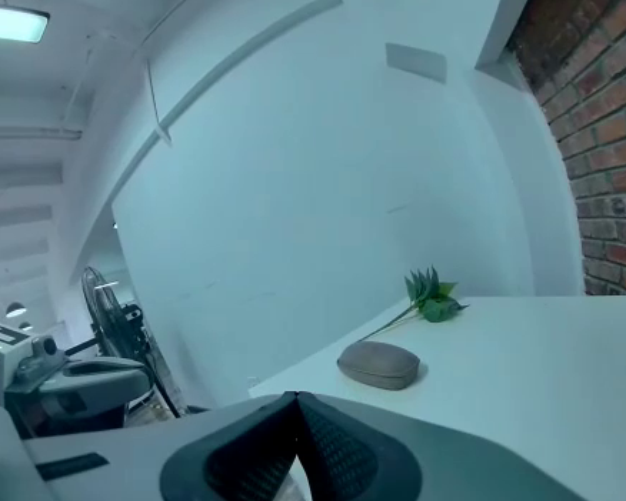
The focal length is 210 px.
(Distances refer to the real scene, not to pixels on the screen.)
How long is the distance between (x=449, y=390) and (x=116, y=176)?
90.04 inches

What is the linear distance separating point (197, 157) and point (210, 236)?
0.461 meters

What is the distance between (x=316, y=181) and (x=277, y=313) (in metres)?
0.631

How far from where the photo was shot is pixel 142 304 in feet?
4.958

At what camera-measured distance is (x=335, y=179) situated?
86.1 cm

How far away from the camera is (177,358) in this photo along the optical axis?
1406mm

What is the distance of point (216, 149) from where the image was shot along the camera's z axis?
1.050 meters

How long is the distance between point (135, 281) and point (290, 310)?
1.532 metres

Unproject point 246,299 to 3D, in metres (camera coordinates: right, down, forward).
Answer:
(-0.348, 0.250, 1.072)

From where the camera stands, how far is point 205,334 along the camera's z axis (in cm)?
123.2

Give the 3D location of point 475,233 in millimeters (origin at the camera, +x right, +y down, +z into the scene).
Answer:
(584, -78, 695)

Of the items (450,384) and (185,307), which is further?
(185,307)

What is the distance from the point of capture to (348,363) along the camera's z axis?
0.377 m

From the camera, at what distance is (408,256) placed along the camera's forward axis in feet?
2.584

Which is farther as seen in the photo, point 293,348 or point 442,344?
point 293,348

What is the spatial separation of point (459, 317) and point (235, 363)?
1.231 meters

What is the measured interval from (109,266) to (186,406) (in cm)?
244.8

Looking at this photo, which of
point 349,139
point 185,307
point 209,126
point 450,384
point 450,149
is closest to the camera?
point 450,384

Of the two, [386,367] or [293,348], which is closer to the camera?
[386,367]

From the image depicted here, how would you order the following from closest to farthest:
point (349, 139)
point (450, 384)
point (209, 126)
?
1. point (450, 384)
2. point (349, 139)
3. point (209, 126)

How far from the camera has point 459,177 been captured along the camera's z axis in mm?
701

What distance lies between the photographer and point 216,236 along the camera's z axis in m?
1.102

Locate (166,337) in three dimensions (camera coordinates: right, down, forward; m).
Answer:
(-1.187, 0.677, 1.422)
